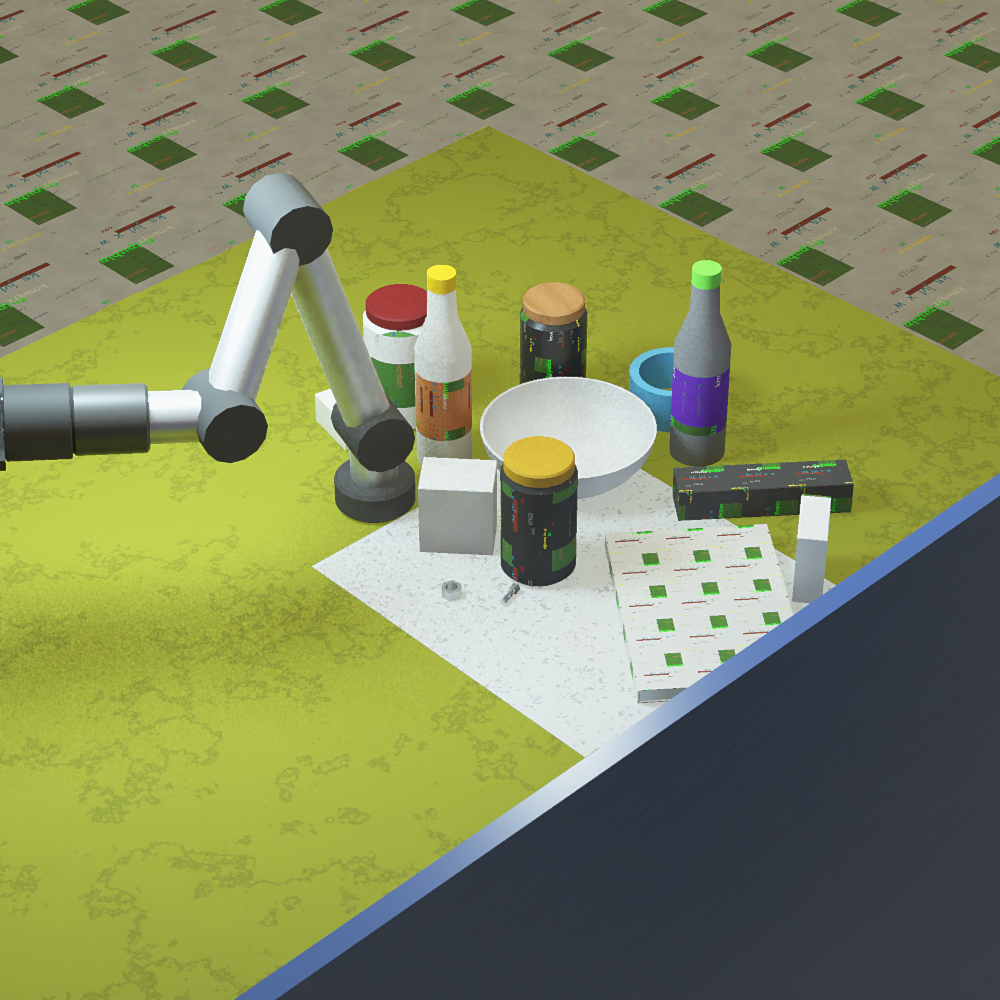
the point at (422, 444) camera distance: 276 centimetres
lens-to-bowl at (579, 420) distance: 281 centimetres
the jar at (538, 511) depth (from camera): 255 centimetres
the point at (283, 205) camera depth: 244 centimetres
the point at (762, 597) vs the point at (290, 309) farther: The point at (290, 309)
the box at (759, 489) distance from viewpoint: 268 centimetres
